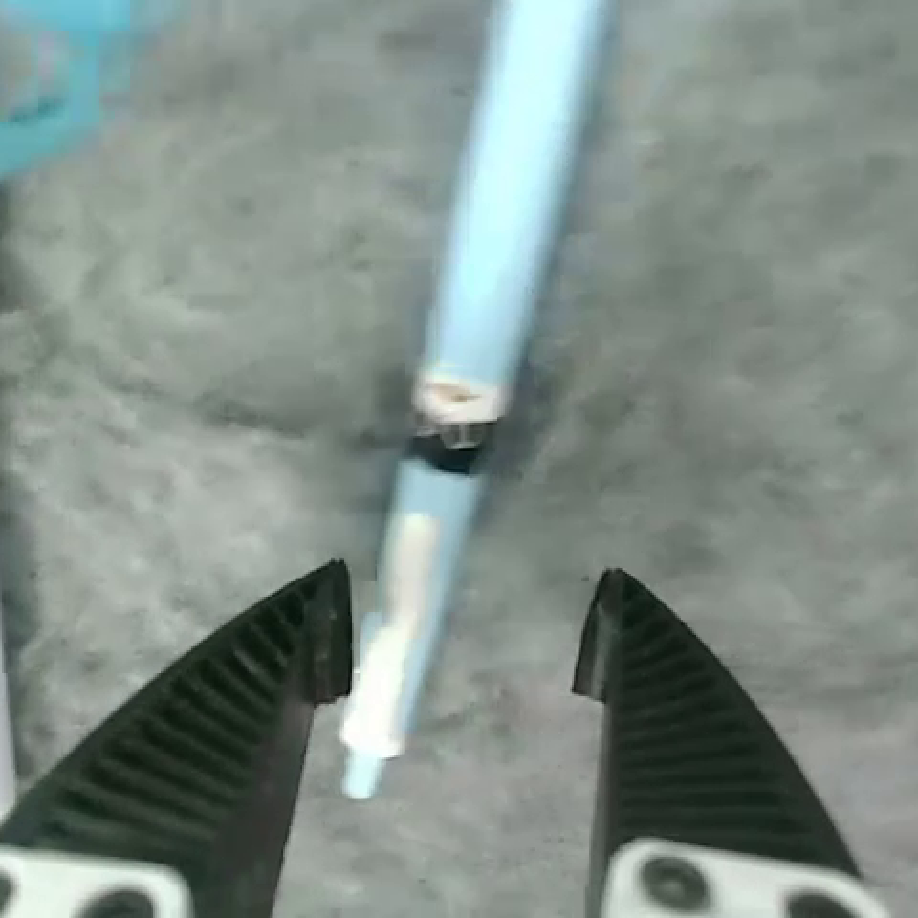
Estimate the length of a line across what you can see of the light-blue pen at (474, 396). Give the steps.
Physical size ≈ 1.3 cm
Endpoints: (416, 382), (507, 405)
Size in pixels = √((507 - 416)² + (405 - 382)²) = 94 px
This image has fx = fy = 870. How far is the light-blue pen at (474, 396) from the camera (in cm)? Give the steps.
Distance = focal length × physical size / size in pixels = 870 × 1.3 / 94 = 12.0 cm
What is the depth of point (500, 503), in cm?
13.1
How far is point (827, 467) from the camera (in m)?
0.127
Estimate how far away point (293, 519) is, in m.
0.132
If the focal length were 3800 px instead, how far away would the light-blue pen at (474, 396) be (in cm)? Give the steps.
Distance = focal length × physical size / size in pixels = 3800 × 1.3 / 94 = 52.6 cm
